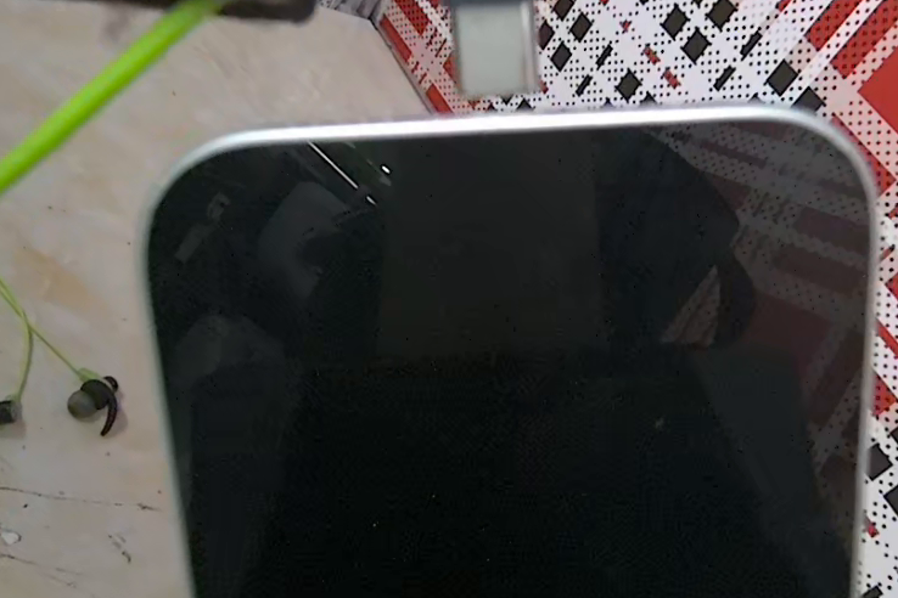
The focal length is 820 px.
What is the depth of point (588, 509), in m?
0.083
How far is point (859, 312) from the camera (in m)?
0.080
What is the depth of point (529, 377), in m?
0.080
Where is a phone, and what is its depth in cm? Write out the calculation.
Location: (514, 336)
Opposite edges: (189, 562), (852, 562)
Size in the image = 852 - 189 = 663 px
Real size ≈ 6.7 cm
Distance from the camera = focal length × real size / size in the image = 820 × 6.7 / 663 = 8.3 cm
